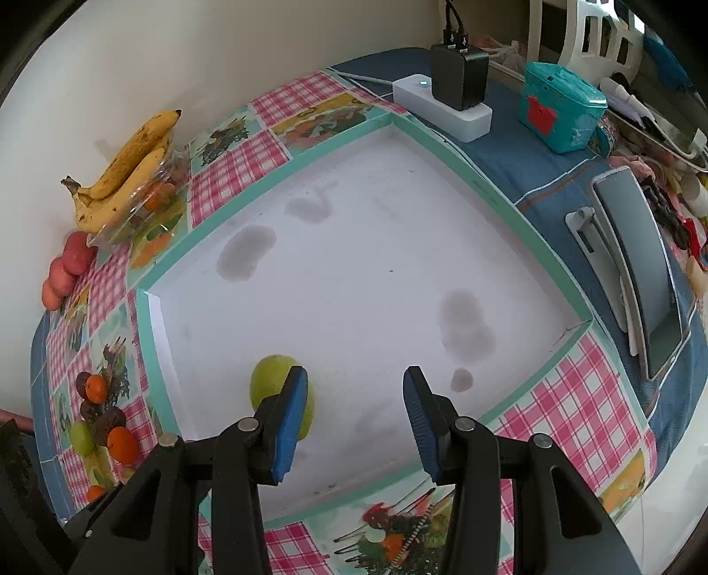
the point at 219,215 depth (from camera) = 21.4 cm
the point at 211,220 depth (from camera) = 21.4 cm
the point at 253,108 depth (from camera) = 31.7 cm
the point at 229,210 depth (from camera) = 21.5 cm
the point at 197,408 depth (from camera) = 18.2 cm
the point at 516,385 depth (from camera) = 14.5 cm
